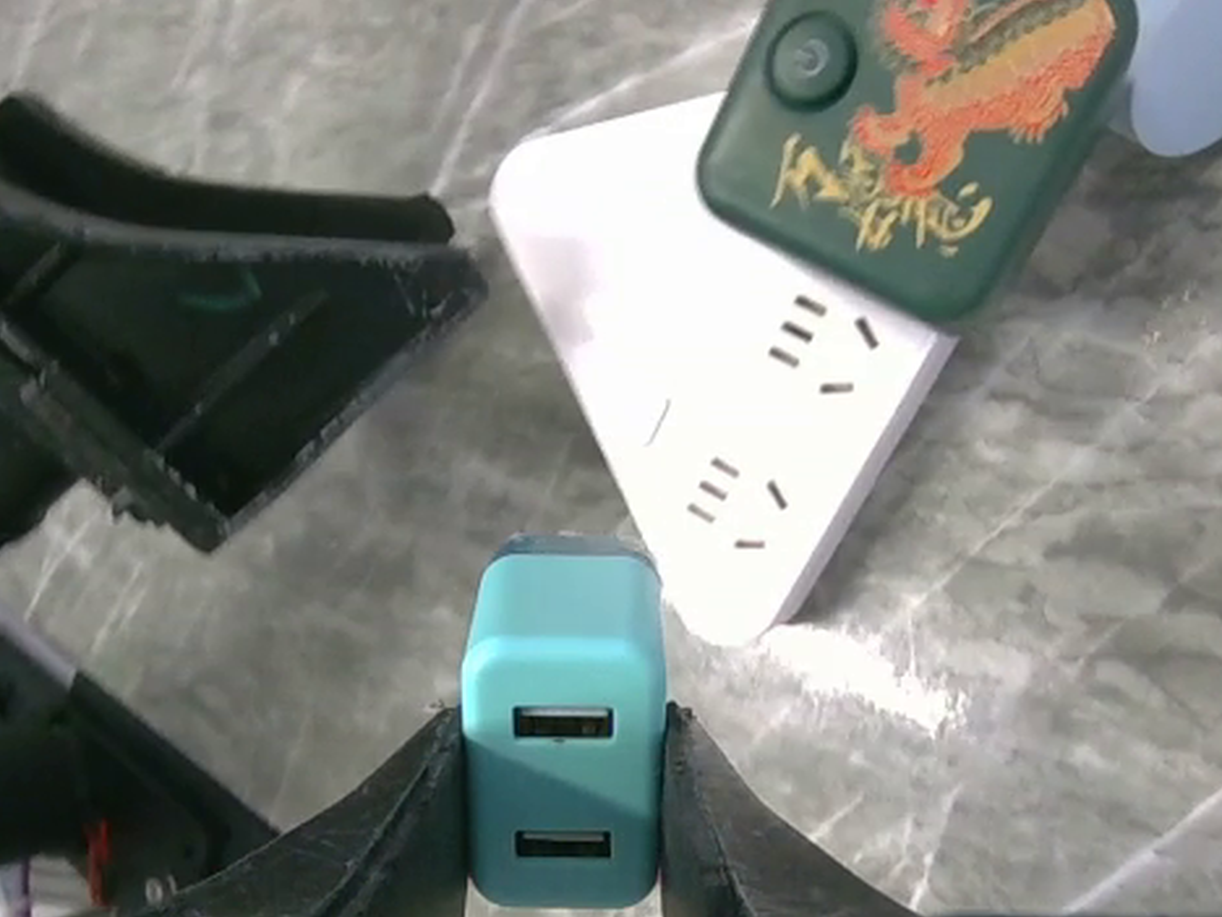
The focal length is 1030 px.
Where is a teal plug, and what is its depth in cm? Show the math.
Position in the image: (562, 667)
Opposite edges: (463, 722), (664, 722)
Size in pixels = 664 - 463 = 201 px
True size: about 2.5 cm
Distance = focal length * true size / size in pixels = 1030 * 2.5 / 201 = 12.8 cm
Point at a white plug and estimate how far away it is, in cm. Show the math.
Position in the image: (748, 390)
Opposite edges: (645, 112), (843, 536)
Size in pixels = sqrt((843 - 645)^2 + (536 - 112)^2) = 468 px
True size: about 11.0 cm
Distance = focal length * true size / size in pixels = 1030 * 11.0 / 468 = 24.2 cm
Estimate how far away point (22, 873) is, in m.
0.473
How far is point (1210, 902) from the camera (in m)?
0.230
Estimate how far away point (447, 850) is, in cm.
9.3
